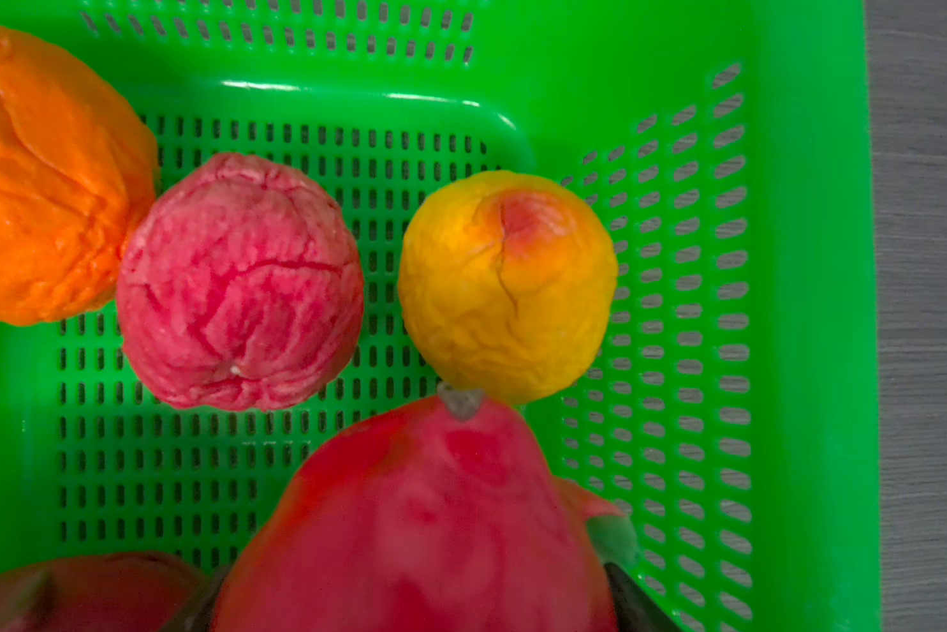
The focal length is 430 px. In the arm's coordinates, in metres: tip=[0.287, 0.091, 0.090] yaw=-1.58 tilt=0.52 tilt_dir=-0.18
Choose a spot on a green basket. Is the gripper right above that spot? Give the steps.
Green basket: at (794, 285)
Spot straight below the gripper: (407, 485)
Offset right in the image ≈ 0.080 m
Offset up in the image ≈ 0.063 m
Image right, in the arm's axes = (cos(yaw), sin(yaw)) = (cos(-1.58), sin(-1.58)) = (-0.009, -1.000)
Image up, in the arm's axes = (-sin(yaw), cos(yaw)) = (1.000, -0.009)
Move = offset right * image right + offset up * image up = 0.080 * (-0.009, -1.000) + 0.063 * (1.000, -0.009) = (0.062, -0.081) m
New position = tip + move = (0.287, 0.091) + (0.062, -0.081) = (0.349, 0.010) m
Distance to move = sqrt(0.062^2 + (-0.081)^2) = 0.102 m
Lined up (within 0.02 m)? 0.102 >= 0.02, so no
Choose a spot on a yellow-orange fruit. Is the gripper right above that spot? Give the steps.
Yellow-orange fruit: at (508, 285)
Spot straight below the gripper: (407, 485)
Offset right in the image ≈ 0.020 m
Offset up in the image ≈ 0.064 m
Image right, in the arm's axes = (cos(yaw), sin(yaw)) = (cos(-1.58), sin(-1.58)) = (-0.009, -1.000)
Image up, in the arm's axes = (-sin(yaw), cos(yaw)) = (1.000, -0.009)
Move = offset right * image right + offset up * image up = 0.020 * (-0.009, -1.000) + 0.064 * (1.000, -0.009) = (0.064, -0.021) m
New position = tip + move = (0.287, 0.091) + (0.064, -0.021) = (0.351, 0.070) m
Distance to move = sqrt(0.064^2 + (-0.021)^2) = 0.067 m
Lined up (within 0.02 m)? 0.067 >= 0.02, so no
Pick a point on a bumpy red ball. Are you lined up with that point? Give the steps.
Bumpy red ball: at (240, 281)
Spot straight below the gripper: (407, 485)
Offset right in the image ≈ -0.043 m
Offset up in the image ≈ 0.063 m
Image right, in the arm's axes = (cos(yaw), sin(yaw)) = (cos(-1.58), sin(-1.58)) = (-0.009, -1.000)
Image up, in the arm's axes = (-sin(yaw), cos(yaw)) = (1.000, -0.009)
Move = offset right * image right + offset up * image up = -0.043 * (-0.009, -1.000) + 0.063 * (1.000, -0.009) = (0.063, 0.042) m
New position = tip + move = (0.287, 0.091) + (0.063, 0.042) = (0.350, 0.133) m
Distance to move = sqrt(0.063^2 + 0.042^2) = 0.076 m
Lined up (within 0.02 m)? 0.076 >= 0.02, so no
